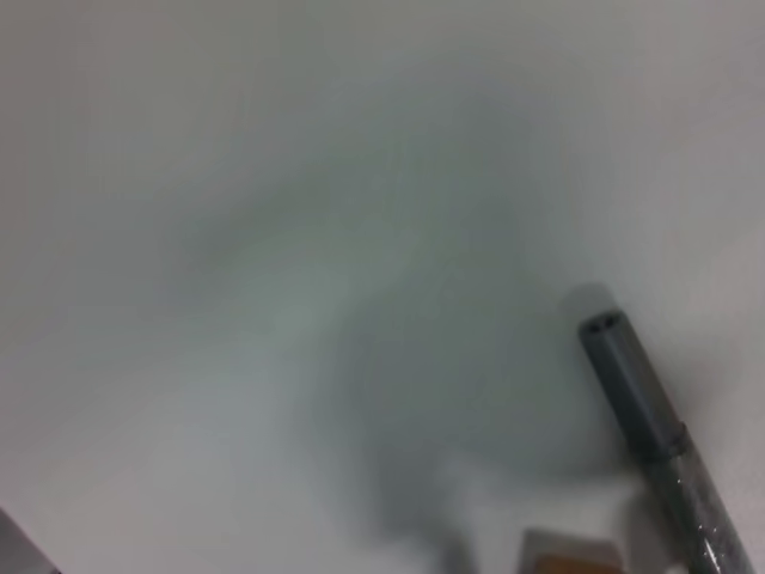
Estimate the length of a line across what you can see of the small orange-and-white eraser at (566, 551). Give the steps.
Real size ≈ 2.4 cm
Edge pixels: (520, 551), (618, 551)
Apparent size = 618 − 520 = 98 px
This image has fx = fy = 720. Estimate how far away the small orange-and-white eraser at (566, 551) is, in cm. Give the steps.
Distance = focal length × real size ÷ apparent size = 720 × 2.4 ÷ 98 = 17.6 cm
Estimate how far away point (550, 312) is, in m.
0.169
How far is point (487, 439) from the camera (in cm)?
17.8
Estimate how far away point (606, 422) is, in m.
0.173
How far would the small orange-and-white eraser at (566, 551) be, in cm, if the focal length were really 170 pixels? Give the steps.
Distance = focal length × real size ÷ apparent size = 170 × 2.4 ÷ 98 = 4.2 cm
